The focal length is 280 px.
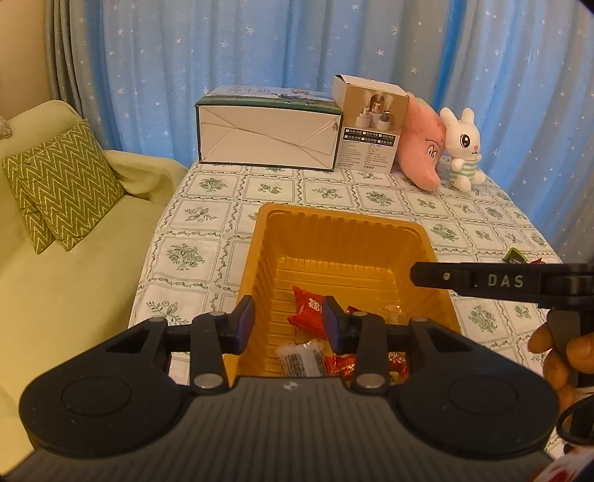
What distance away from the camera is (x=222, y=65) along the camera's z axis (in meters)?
0.746

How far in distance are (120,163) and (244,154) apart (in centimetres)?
71.2

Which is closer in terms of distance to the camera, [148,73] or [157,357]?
[157,357]

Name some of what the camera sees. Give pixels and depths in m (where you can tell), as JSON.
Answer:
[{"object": "red candy", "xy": [308, 312], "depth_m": 0.270}, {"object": "green-wrapped snack", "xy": [514, 256], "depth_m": 0.369}, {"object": "orange tray", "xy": [334, 221], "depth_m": 0.337}, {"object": "pink plush", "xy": [421, 148], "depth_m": 0.531}, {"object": "white rabbit", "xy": [462, 148], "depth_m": 0.505}, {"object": "clear-wrapped snack", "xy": [299, 352]}]

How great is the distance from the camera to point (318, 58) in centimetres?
70.8

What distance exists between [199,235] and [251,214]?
8.8 centimetres

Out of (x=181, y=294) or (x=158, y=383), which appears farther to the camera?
(x=181, y=294)

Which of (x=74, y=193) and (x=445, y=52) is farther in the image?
(x=74, y=193)

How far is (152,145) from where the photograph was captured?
1020 millimetres

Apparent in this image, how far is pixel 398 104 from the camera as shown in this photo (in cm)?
47.4

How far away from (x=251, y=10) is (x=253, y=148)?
0.498 meters

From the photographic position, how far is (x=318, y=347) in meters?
0.255

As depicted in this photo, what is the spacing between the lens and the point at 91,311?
608 millimetres

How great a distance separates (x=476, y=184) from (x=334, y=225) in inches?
19.00

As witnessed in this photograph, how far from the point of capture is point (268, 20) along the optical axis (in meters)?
0.633

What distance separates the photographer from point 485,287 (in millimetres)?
127

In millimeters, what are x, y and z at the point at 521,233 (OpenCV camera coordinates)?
(523, -2, 462)

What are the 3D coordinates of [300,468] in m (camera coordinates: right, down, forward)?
(0.002, 0.041, 0.036)
